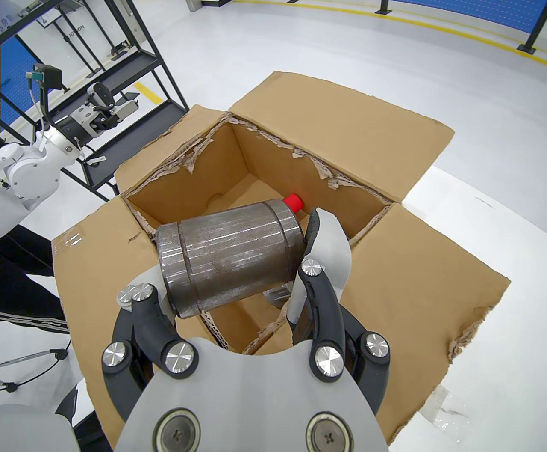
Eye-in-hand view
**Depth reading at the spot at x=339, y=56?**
around 1800 mm

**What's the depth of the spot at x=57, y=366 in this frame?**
around 1056 mm

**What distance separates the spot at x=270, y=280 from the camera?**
around 108 mm

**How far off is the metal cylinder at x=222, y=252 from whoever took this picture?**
around 100 mm

